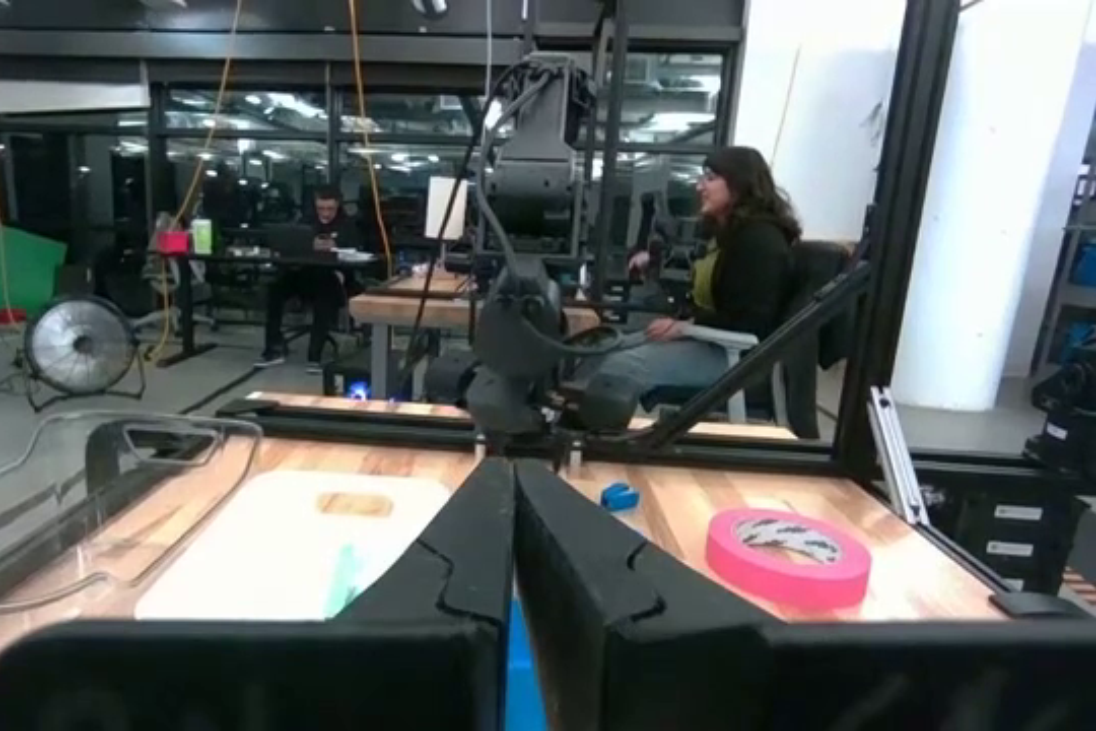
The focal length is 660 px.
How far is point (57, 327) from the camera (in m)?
3.468
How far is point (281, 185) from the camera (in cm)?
452.8
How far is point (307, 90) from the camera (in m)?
4.422
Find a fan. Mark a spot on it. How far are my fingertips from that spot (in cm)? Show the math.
Where the fingertips would meet: at (514, 487), depth ≈ 11.0 cm
Fan: at (80, 342), depth ≈ 349.1 cm
Forward = object depth - fingertip depth = 349.1 - 11.0 = 338.1 cm
Right of the fingertips ≈ -200.3 cm
Down from the fingertips ≈ -17.9 cm
Total distance = √(forward² + right² + down²) = √(338.1² + (-200.3)² + (-17.9)²) = 393.4 cm
